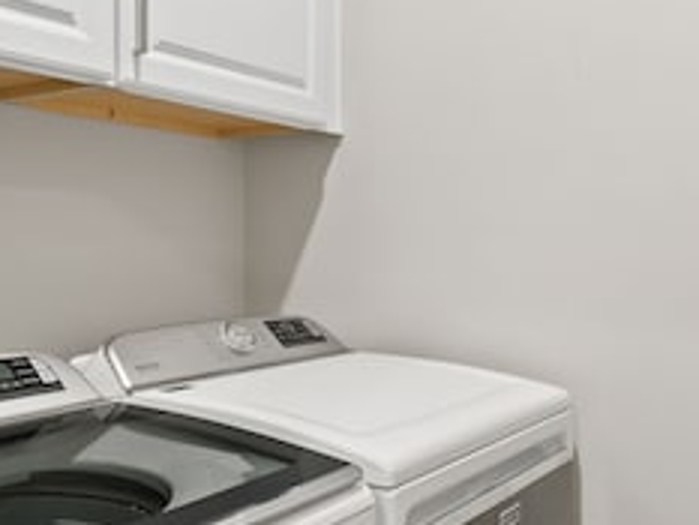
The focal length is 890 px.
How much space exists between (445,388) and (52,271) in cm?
79

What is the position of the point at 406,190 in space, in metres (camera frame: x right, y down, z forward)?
(0.12, -0.16, 1.93)

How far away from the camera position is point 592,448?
5.67 feet

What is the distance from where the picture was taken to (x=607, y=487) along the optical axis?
5.64 feet

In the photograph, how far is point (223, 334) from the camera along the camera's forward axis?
1.80 metres

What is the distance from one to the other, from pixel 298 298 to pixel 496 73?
27.3 inches

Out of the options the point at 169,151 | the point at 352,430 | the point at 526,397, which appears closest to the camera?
the point at 352,430

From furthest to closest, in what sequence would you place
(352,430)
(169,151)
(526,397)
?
(169,151), (526,397), (352,430)

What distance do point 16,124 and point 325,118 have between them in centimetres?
64

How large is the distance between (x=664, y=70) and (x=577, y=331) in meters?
0.52

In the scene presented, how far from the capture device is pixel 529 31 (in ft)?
5.81

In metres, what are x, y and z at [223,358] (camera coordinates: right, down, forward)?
(-0.25, 0.19, 1.74)

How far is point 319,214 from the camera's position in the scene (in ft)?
6.76

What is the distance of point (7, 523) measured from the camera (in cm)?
108

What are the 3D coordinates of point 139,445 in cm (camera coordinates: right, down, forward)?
(-30, 27, 129)

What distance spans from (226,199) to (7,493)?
112 centimetres

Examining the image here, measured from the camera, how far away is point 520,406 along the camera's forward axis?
59.9 inches

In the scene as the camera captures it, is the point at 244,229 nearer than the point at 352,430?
No

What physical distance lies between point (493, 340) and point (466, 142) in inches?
16.3

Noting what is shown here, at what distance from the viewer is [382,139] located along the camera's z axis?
1954 millimetres

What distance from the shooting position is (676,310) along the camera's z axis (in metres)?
1.63

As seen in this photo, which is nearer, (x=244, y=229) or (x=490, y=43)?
(x=490, y=43)

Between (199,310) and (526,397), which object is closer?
(526,397)
